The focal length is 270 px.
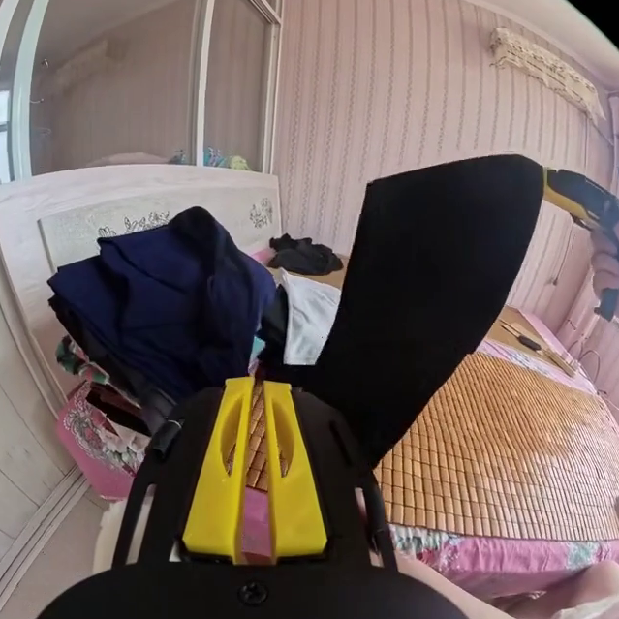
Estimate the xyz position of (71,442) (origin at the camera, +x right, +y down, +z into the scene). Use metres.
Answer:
(-0.649, 0.327, 0.491)

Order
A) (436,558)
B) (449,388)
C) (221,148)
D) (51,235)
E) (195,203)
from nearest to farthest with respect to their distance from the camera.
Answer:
1. (436,558)
2. (51,235)
3. (449,388)
4. (195,203)
5. (221,148)

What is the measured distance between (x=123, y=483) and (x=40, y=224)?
0.73 metres

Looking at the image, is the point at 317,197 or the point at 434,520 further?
the point at 317,197

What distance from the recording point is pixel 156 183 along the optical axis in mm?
878

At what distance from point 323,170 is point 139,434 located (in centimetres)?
222.1

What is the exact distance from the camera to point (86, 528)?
1.899 feet

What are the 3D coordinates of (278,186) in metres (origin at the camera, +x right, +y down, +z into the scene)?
(-0.222, -1.030, 2.199)

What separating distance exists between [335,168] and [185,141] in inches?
49.67

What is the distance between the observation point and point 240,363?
43.2cm

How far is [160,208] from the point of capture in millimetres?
914

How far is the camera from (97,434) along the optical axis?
486 millimetres

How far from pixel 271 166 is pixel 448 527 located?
2.45 meters

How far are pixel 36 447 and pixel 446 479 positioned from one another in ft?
4.25

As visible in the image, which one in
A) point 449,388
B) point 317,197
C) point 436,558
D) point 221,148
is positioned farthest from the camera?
point 317,197

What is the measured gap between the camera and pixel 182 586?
0.03 meters

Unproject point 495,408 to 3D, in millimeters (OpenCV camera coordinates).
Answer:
(669, 297, 809)

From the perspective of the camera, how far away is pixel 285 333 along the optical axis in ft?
2.14

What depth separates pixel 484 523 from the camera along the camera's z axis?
1.367ft

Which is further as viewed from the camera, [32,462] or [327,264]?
[327,264]

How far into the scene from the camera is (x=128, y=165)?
73.4cm

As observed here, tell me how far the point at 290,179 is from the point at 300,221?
36.2cm

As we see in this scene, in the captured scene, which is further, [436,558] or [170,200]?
[170,200]
